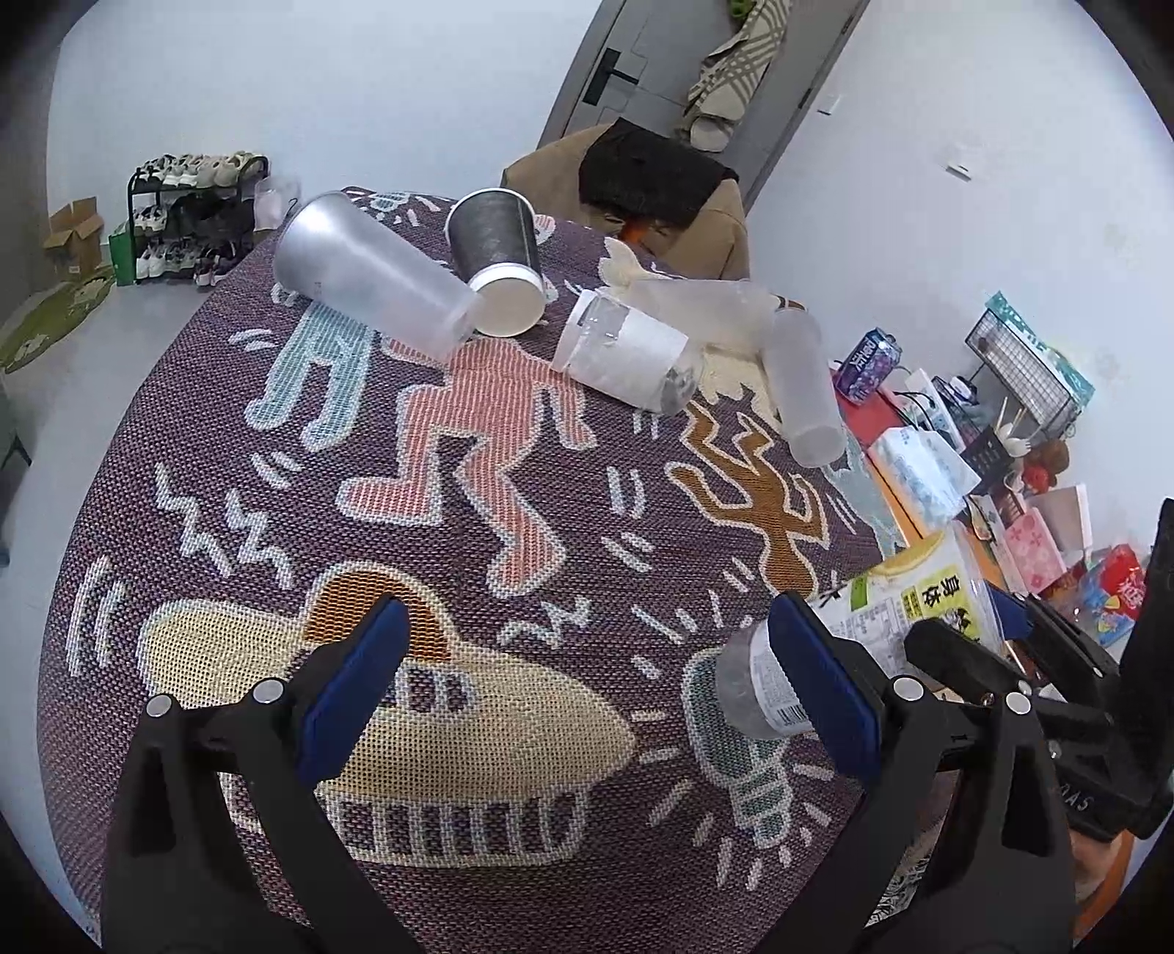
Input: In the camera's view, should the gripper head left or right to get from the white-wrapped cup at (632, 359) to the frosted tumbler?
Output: left
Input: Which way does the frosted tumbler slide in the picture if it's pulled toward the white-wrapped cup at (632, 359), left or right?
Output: right
